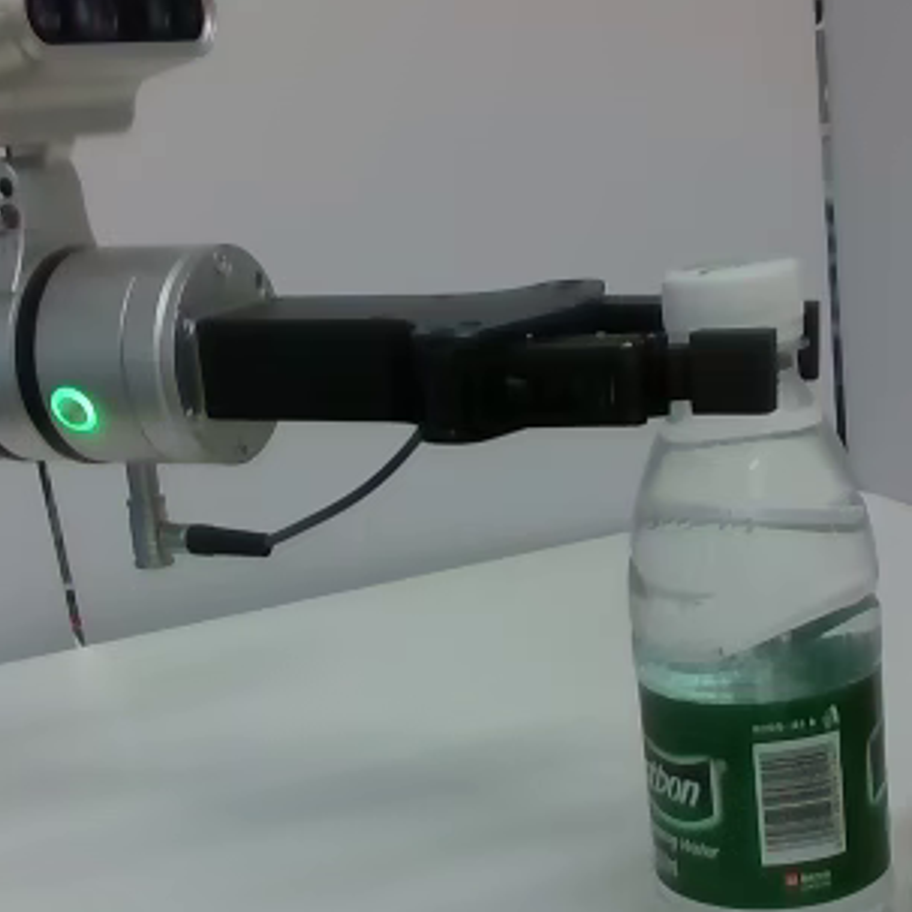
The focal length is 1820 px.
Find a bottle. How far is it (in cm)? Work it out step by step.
Pixel: (750, 573)
Edges: (637, 639), (880, 628)
Size in pixels = √((880 - 637)² + (639 - 628)²) = 243 px
Real size ≈ 5.8 cm
Depth = focal length × real size / size in pixels = 1820 × 5.8 / 243 = 43.4 cm
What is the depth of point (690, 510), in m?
0.425
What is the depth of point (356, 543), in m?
0.898
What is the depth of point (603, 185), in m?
0.870
